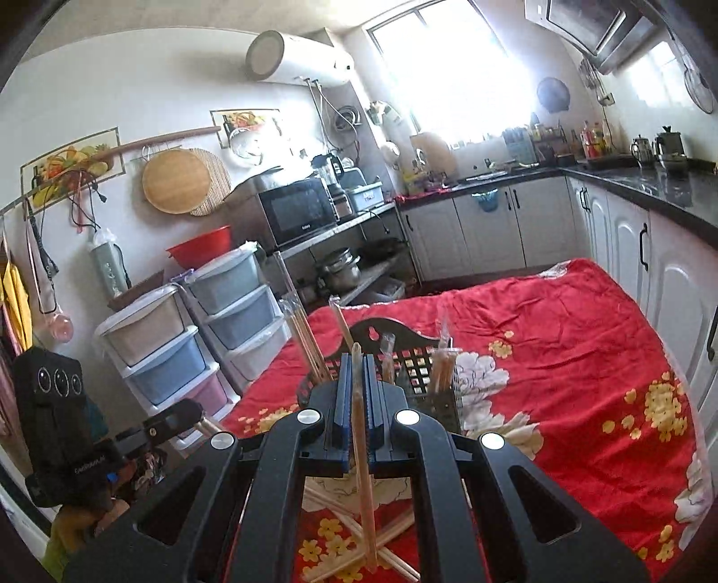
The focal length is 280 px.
1. Find the distance between the spot at (444, 303) and the camera. I need it in centimetres.
About 60.6 centimeters.
2. Between the spot at (505, 248) and the spot at (360, 107), which is nearer the lens?
The spot at (505, 248).
3. Depth estimate for the spot at (407, 207), please. I need it in centimetres.
About 194.3 centimeters.
4. I need the actual distance from the spot at (505, 248) to the spot at (126, 244), not the on-screen one. I need it in centimetres.
About 220.6 centimeters.
5. From where the camera stands, is the spot at (414, 315) or the spot at (126, 244) closer?
The spot at (414, 315).
6. Work out how far the spot at (404, 338) is from the camera's viewpoint. I need it in centimetres.
About 30.6 centimeters.
7. what is distance between the spot at (404, 338) and the spot at (360, 107)
I need it in centimetres.
About 232.6 centimeters.
